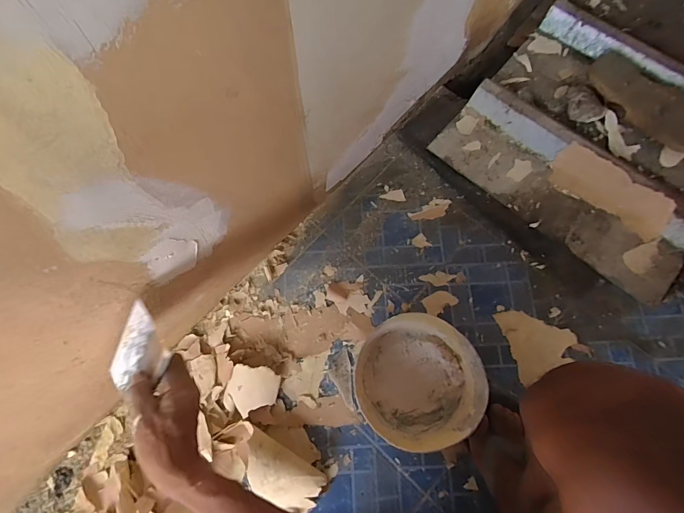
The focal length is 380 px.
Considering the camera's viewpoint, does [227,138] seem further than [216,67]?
Yes

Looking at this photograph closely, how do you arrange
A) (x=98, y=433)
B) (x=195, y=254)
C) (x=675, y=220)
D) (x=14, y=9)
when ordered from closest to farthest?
(x=14, y=9)
(x=195, y=254)
(x=98, y=433)
(x=675, y=220)

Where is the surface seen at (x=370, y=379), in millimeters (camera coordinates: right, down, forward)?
(45, 195, 605)

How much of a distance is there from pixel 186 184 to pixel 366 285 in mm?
362

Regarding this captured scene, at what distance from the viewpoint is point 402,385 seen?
607 mm

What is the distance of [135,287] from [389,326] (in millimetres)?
354

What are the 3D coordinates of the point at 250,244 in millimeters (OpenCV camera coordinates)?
(-146, -19, 604)

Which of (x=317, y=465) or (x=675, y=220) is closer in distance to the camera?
(x=317, y=465)

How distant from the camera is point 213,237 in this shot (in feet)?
1.600

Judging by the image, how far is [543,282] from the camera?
0.660 metres

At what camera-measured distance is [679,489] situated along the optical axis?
187 mm

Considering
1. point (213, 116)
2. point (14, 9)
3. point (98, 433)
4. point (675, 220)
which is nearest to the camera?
point (14, 9)

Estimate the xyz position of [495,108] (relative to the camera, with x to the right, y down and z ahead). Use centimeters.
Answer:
(29.7, -28.6, 73.5)

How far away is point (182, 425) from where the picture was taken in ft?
1.251

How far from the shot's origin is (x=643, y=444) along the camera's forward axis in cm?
19.8

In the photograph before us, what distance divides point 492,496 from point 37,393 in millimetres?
614

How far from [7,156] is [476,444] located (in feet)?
2.069

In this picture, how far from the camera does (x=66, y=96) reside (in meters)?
0.239

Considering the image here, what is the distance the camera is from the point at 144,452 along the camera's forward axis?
358 mm

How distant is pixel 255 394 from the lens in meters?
0.587

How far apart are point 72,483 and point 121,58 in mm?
633

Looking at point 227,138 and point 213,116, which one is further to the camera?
point 227,138

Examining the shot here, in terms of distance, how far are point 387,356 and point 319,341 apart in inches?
4.49
